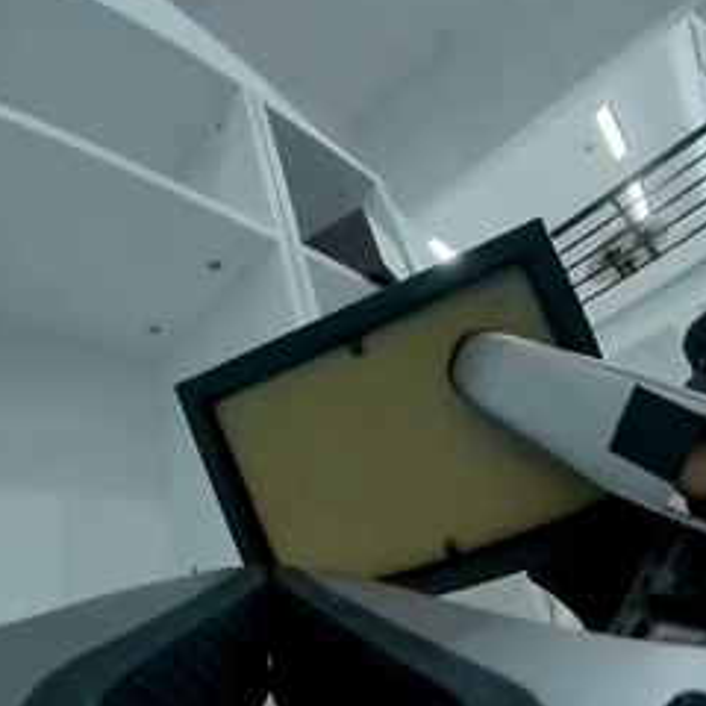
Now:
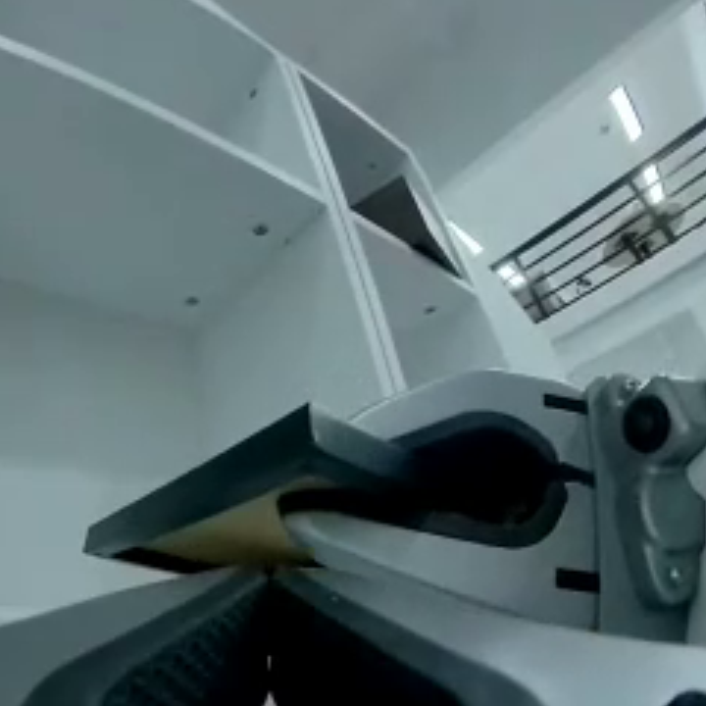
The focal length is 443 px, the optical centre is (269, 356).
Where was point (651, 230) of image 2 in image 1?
[635, 247]
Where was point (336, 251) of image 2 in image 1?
[285, 286]
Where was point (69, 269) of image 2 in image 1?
[35, 299]
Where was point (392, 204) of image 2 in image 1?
[348, 236]
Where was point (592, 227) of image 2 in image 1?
[577, 244]
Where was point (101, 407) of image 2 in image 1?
[64, 431]
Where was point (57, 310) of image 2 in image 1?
[24, 338]
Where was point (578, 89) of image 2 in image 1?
[561, 109]
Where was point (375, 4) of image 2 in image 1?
[361, 24]
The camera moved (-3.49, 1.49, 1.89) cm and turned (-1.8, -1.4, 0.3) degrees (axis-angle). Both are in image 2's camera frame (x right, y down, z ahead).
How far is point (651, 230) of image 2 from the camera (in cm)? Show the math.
Match in image 1: (635, 247)
Lens distortion: too large to triangulate
Depth by eye ≈ 317.5 cm
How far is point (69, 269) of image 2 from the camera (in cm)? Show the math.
Match in image 1: (35, 299)
Lens distortion: too large to triangulate
Depth by eye ≈ 41.7 cm
